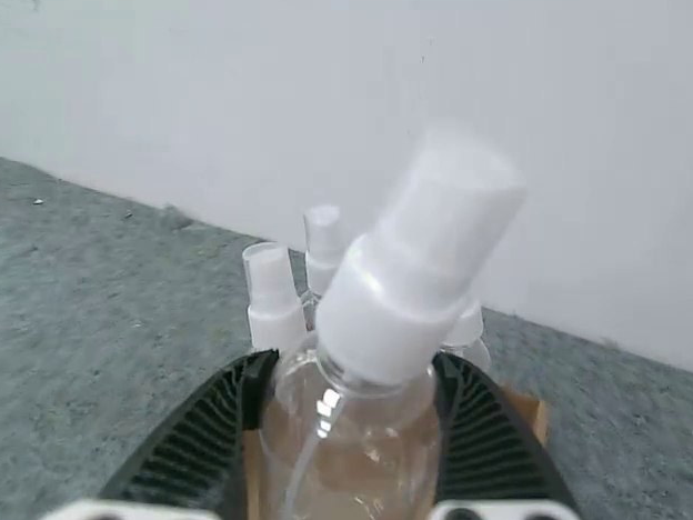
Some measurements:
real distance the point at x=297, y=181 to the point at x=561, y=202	10.1 in
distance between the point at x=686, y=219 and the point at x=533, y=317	6.1 in
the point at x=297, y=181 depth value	20.6 in
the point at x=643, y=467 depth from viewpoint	12.8 in
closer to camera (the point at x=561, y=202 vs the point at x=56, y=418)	the point at x=56, y=418
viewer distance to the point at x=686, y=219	15.0 in
